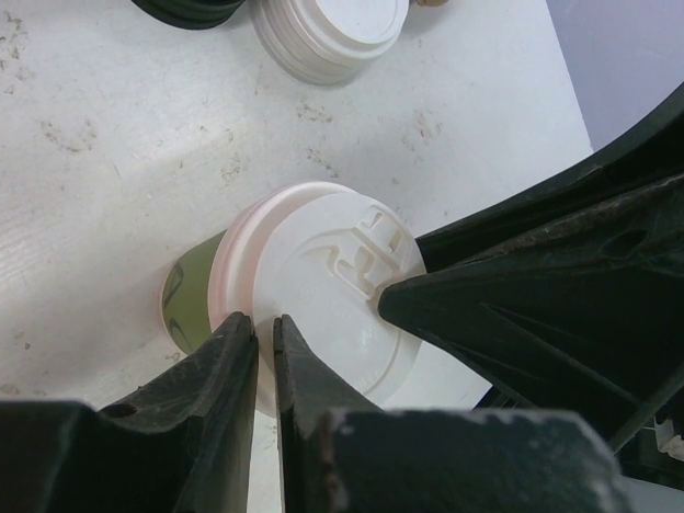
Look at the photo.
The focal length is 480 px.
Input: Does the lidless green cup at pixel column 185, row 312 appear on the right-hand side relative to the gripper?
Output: no
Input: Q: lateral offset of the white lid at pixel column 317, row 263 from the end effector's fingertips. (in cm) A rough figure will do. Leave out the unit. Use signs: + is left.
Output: -2
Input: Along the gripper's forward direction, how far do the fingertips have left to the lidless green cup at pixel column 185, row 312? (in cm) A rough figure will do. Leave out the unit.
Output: 4
